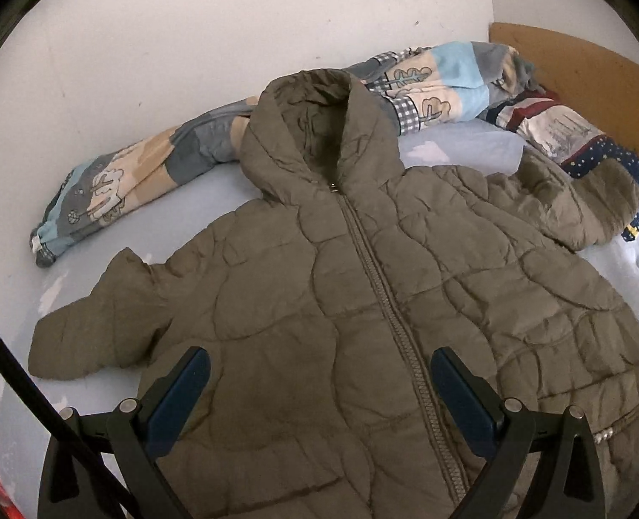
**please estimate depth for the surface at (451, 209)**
29.2 cm

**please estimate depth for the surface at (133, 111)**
75.2 cm

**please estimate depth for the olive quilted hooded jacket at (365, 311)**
21.1 cm

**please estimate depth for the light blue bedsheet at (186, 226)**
43.1 cm

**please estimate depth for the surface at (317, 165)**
44.0 cm

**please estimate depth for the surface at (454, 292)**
20.6 cm

